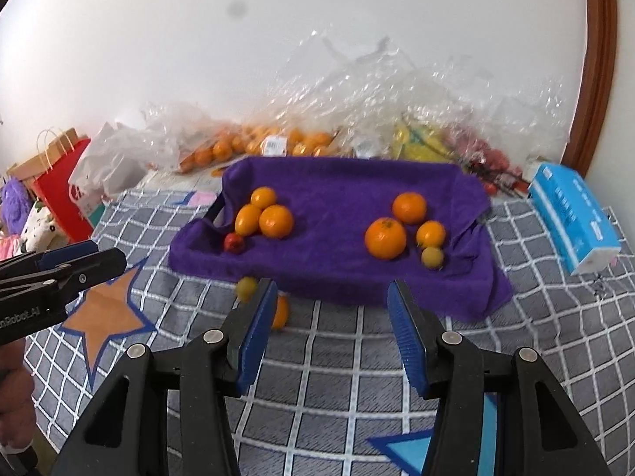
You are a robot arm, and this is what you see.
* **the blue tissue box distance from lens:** 248 mm.
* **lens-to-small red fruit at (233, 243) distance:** 296 mm.
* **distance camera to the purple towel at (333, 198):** 371 mm.
